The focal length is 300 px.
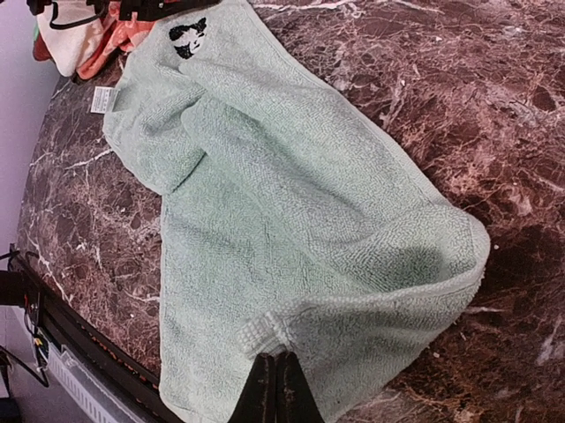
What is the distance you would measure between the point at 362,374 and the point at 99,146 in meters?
0.374

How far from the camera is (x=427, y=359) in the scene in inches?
5.25

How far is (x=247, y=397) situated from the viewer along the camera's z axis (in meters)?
0.066

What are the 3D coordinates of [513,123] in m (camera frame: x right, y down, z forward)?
(0.136, -0.050, 0.130)

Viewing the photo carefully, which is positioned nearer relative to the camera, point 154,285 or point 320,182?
point 320,182

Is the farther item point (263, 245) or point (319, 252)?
point (263, 245)

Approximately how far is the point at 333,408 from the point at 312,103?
0.533 ft

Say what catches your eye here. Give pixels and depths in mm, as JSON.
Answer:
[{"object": "white tag", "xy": [98, 99], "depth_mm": 289}]

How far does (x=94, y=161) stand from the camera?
335 mm

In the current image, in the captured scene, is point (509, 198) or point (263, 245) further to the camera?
point (263, 245)

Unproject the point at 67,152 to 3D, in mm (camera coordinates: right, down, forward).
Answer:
(-325, -93, 394)

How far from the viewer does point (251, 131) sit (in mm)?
193

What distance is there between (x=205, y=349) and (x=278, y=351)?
12.2cm

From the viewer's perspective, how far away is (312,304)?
10.2cm

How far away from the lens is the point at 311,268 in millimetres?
169

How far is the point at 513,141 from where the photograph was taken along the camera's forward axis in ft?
0.422

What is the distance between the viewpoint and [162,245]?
9.24 inches

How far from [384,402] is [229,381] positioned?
101 millimetres
